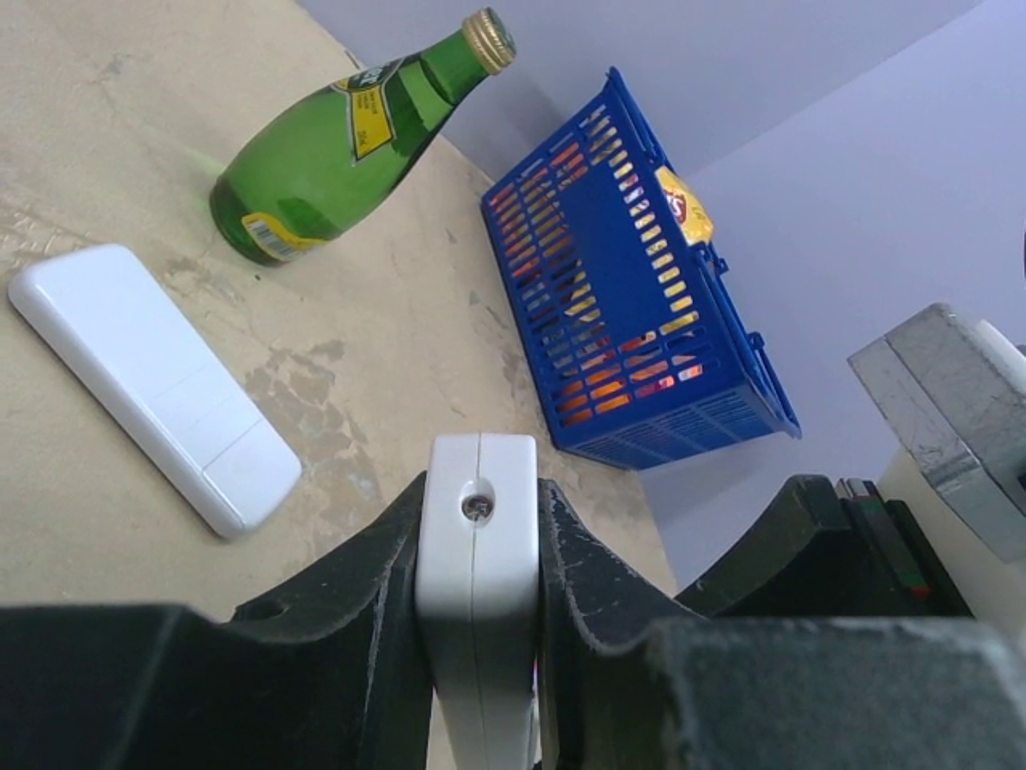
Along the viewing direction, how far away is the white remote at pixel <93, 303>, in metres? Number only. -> 0.25
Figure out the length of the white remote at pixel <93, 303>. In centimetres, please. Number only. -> 13
